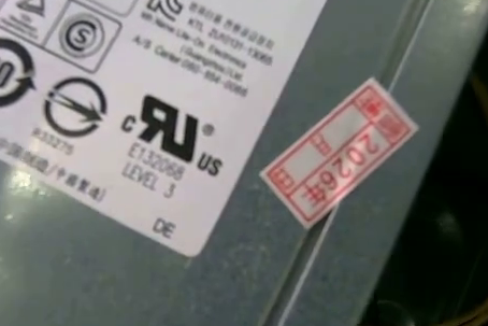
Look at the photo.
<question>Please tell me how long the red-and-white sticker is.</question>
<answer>15 millimetres</answer>
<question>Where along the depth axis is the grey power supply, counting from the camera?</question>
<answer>38 millimetres</answer>
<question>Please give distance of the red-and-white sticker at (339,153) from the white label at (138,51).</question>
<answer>22 millimetres</answer>
